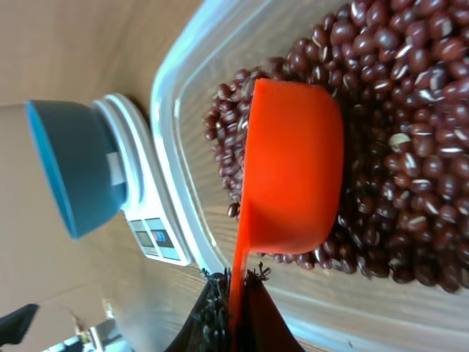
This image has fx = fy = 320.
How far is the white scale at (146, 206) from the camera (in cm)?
38.9
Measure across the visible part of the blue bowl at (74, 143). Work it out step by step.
True size ≈ 13.6 cm
Edges: (60, 102), (103, 223)
Apparent size = √((103 - 60)² + (223 - 102)²) = 128 px
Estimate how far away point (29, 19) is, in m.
0.553
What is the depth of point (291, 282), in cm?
22.9
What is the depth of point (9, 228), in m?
0.939
